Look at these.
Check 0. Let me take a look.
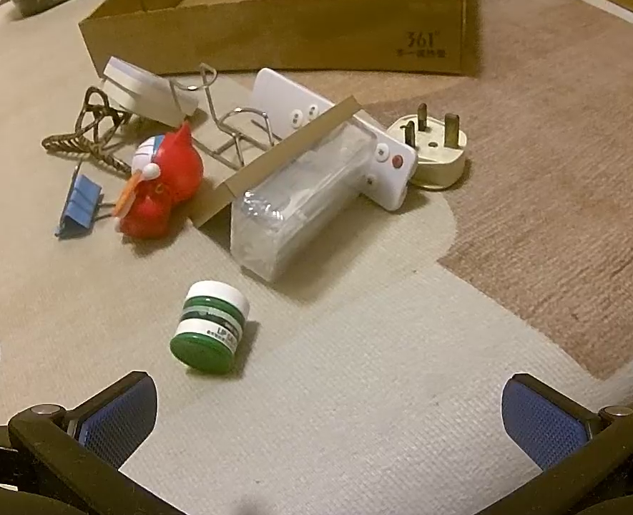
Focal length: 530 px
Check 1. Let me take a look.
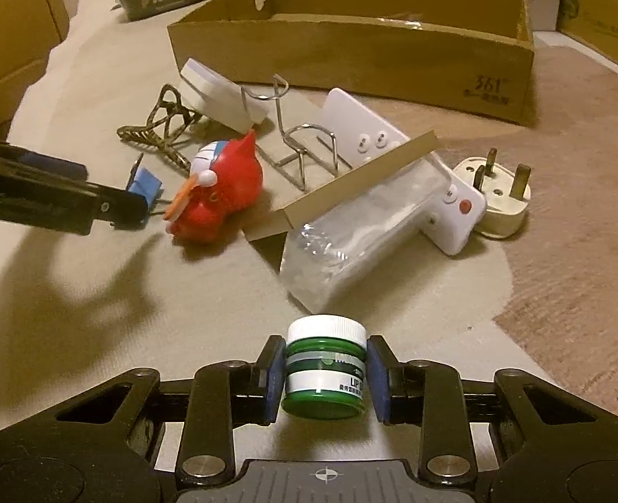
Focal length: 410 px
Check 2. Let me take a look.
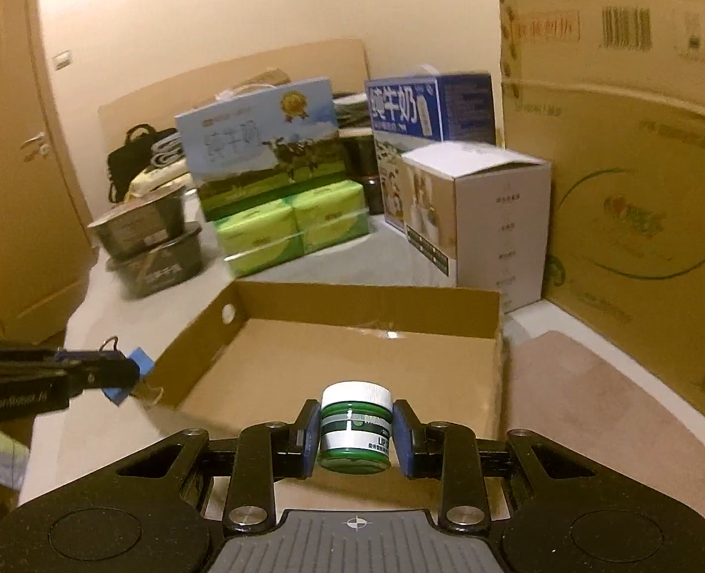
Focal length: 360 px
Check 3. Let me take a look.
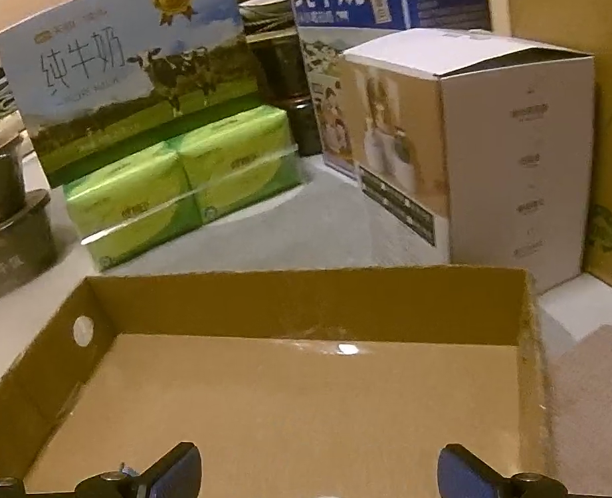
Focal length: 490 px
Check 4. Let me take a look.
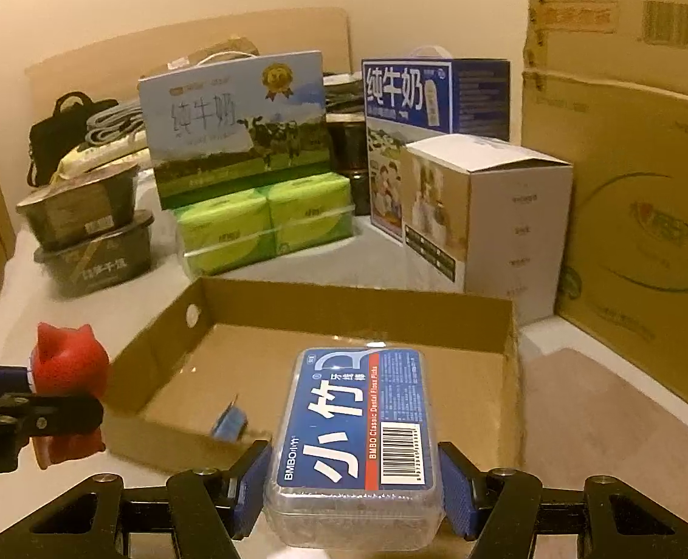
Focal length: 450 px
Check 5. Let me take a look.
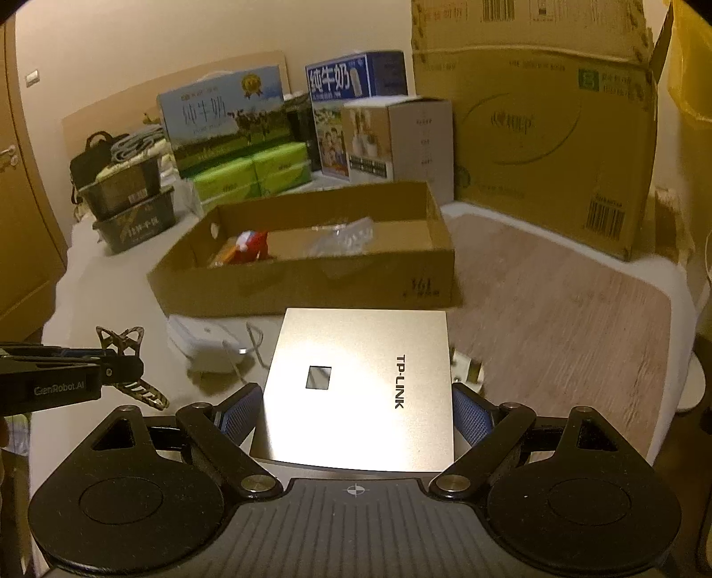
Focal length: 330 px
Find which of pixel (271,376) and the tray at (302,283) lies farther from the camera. tray at (302,283)
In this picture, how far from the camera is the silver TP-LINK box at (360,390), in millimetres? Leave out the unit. 132
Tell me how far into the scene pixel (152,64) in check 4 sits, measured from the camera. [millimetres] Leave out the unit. 1453
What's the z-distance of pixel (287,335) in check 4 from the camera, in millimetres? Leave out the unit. 482
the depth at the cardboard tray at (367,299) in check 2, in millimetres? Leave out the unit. 416
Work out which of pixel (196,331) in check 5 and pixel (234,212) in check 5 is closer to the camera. pixel (196,331) in check 5
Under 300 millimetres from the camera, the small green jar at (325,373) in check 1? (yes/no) Yes
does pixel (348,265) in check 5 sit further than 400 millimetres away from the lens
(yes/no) No
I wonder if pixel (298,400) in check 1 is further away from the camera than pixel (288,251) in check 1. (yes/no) No
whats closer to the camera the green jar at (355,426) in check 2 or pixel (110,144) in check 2 green jar at (355,426) in check 2
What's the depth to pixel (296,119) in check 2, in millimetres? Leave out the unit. 590
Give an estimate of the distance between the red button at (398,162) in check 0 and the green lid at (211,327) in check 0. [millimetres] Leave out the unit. 135
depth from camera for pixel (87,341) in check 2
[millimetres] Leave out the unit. 532
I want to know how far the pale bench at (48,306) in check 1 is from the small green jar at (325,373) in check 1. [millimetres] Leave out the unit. 200
